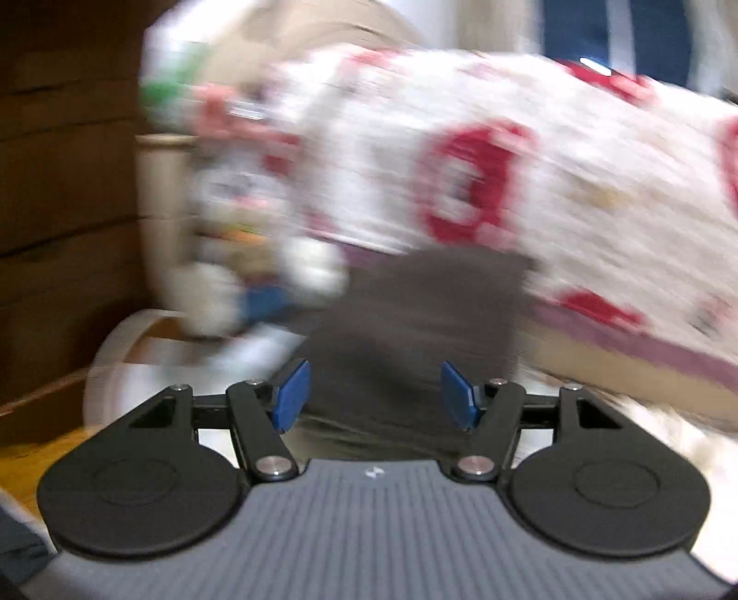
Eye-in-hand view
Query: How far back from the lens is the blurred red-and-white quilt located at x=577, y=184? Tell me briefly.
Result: 47.1 cm or so.
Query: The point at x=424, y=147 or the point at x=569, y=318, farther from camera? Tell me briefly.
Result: The point at x=424, y=147 lies farther out.
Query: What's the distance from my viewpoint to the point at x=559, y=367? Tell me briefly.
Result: Approximately 55.8 cm.
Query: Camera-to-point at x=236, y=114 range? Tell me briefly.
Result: Its depth is about 60.4 cm.
